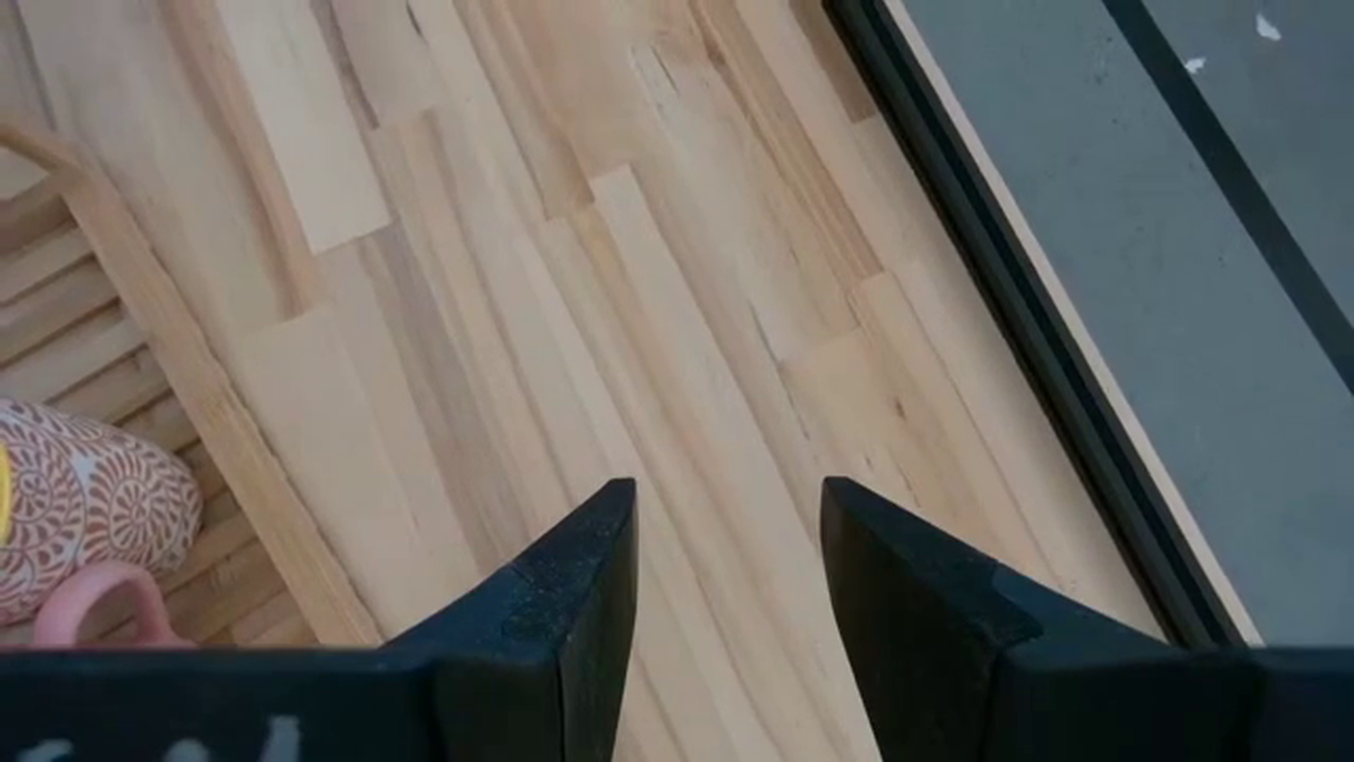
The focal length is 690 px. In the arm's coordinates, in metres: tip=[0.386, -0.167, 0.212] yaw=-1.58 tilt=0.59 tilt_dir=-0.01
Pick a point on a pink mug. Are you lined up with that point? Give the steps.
Pink mug: pixel (106, 574)
Going straight down, the gripper lands at: (695, 531)
Offset right in the picture ≈ -0.210 m
Offset up in the picture ≈ -0.018 m
Picture right, in the arm's axes = (cos(yaw), sin(yaw)) = (cos(-1.58), sin(-1.58)) = (-0.009, -1.000)
Picture up, in the arm's axes = (-sin(yaw), cos(yaw)) = (1.000, -0.009)
Move = offset right × picture right + offset up × picture up = -0.210 × (-0.009, -1.000) + (-0.018) × (1.000, -0.009) = (-0.016, 0.210) m
Goal = tip + move = (0.386, -0.167) + (-0.016, 0.210) = (0.370, 0.043) m
Distance to move = √((-0.016)² + 0.210²) = 0.211 m
Lined up (within 0.02 m)? 0.211 ≥ 0.02, so no
